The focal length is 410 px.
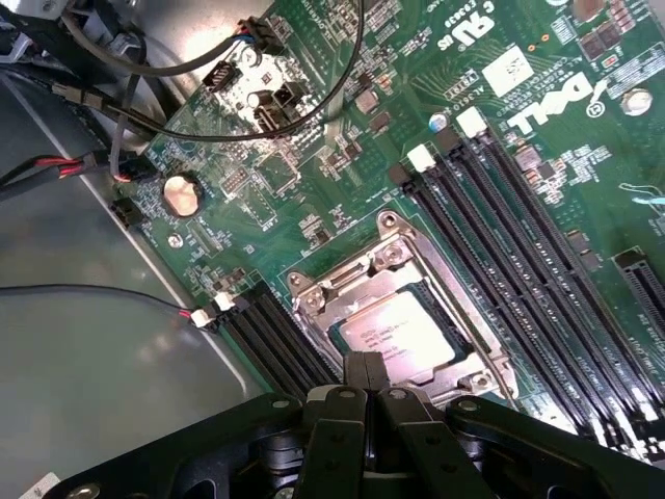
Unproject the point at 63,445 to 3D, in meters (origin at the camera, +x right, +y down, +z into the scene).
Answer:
(-0.100, 0.072, 0.151)

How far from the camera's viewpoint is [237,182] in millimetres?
193

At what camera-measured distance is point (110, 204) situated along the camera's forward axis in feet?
0.692

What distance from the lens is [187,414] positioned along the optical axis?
196 millimetres

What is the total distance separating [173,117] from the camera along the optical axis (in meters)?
0.193

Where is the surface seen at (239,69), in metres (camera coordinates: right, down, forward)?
(-0.039, -0.079, 0.173)

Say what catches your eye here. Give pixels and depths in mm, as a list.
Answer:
- cpu (400, 331): 183 mm
- metal-framed socket (312, 296): 194 mm
- green motherboard (312, 177): 180 mm

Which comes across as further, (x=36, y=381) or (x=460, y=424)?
(x=36, y=381)

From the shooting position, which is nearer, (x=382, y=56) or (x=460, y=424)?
(x=460, y=424)

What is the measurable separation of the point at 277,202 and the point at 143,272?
8.7 centimetres

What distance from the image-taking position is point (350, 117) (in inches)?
6.51

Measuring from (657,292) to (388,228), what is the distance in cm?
9.9

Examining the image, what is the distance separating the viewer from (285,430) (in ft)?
0.333

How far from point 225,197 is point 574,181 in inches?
5.85

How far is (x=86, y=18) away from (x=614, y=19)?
222 millimetres

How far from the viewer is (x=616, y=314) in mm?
158

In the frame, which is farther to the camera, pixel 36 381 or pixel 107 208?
pixel 107 208

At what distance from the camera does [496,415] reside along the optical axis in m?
0.099
